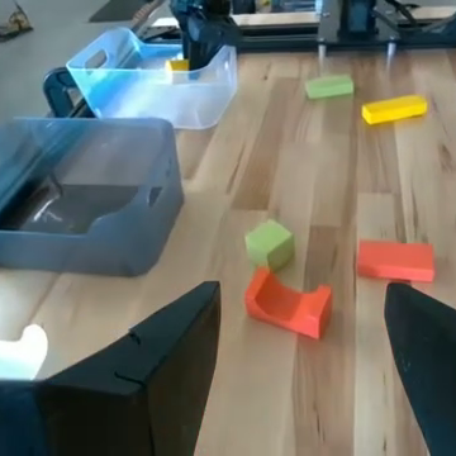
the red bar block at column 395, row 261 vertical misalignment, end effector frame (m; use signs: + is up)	-0.082
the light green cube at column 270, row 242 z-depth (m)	0.344
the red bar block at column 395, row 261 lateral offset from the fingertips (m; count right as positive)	0.089
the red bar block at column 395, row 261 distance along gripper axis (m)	0.210
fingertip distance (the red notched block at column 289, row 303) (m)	0.212
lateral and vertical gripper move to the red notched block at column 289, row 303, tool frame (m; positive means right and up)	(0.002, -0.105)
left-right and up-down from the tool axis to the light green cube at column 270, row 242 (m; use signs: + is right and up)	(-0.013, -0.070)
